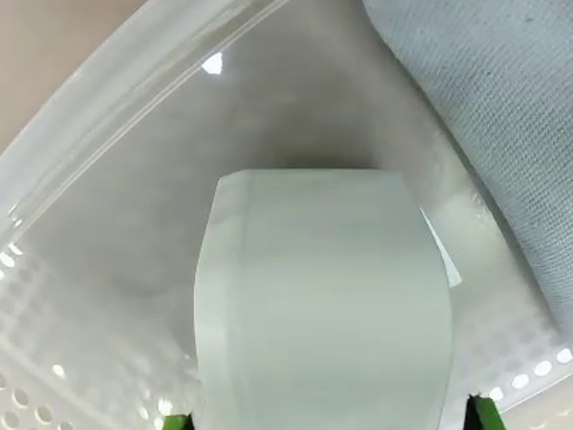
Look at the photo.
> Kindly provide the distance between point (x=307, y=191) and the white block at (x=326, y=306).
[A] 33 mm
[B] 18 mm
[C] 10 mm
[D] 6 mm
[A] 33 mm
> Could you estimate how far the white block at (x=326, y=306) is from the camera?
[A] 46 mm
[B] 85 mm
[B] 85 mm
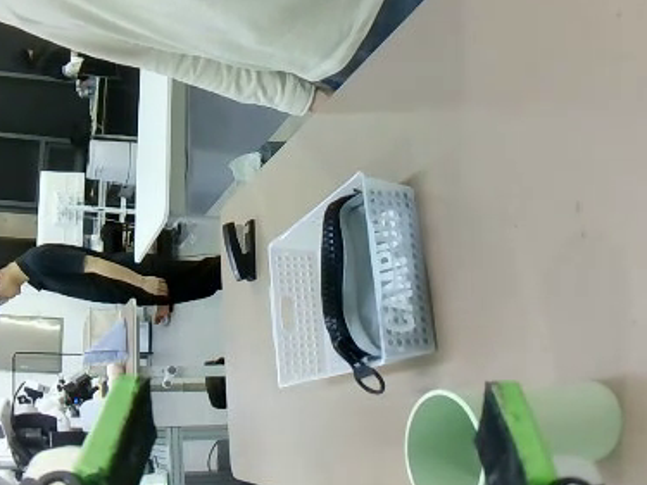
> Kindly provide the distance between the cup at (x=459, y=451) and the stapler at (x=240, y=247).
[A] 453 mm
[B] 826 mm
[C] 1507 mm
[B] 826 mm
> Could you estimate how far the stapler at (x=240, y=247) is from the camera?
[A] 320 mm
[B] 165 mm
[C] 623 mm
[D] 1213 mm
[D] 1213 mm
